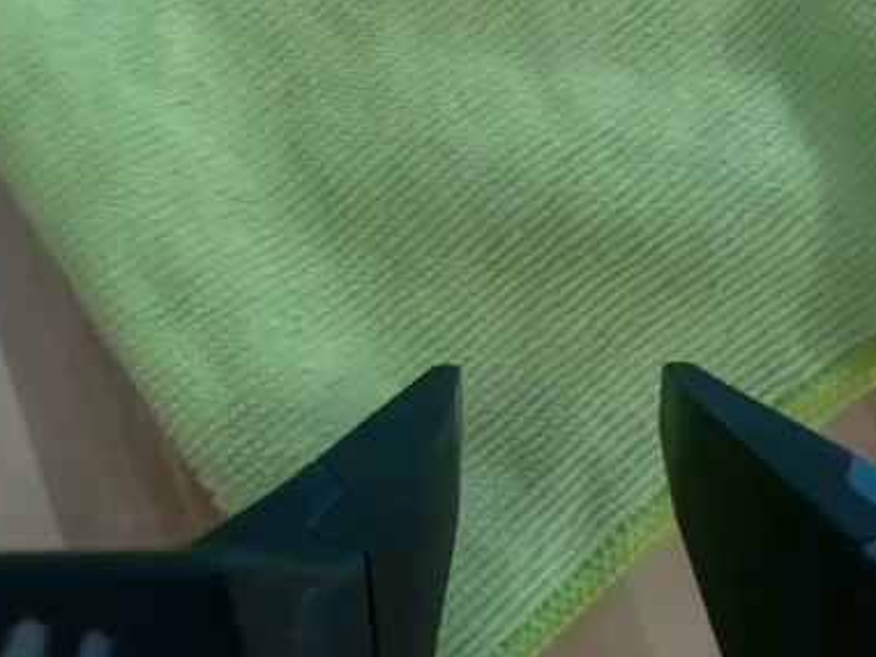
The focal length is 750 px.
Measured left/right from the fingertips, the lime green towel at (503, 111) sits 9 mm to the left.
Ignoring sideways offset, the lime green towel is ahead of the fingertips along the gripper's axis by 35 mm.
Per the wrist feed, pointing the jaws at the lime green towel needs a move up.
